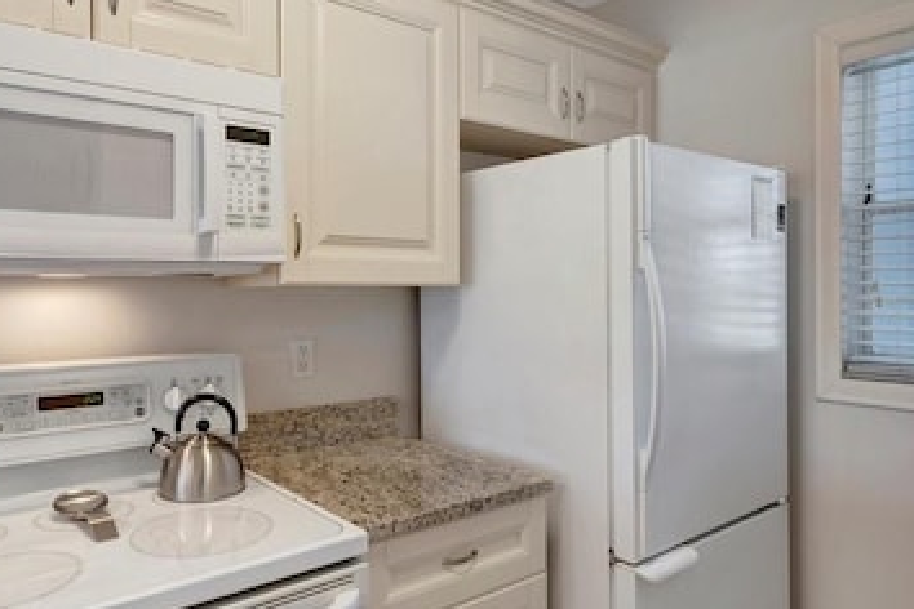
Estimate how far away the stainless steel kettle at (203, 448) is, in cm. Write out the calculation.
Opposite edges: (200, 391), (200, 503)
Real size ≈ 23.5 cm
Size in pixels = 503 - 391 = 112 px
Focal length ≈ 690 px
Depth = focal length · real size / size in pixels = 690 · 23.5 / 112 = 144.8 cm
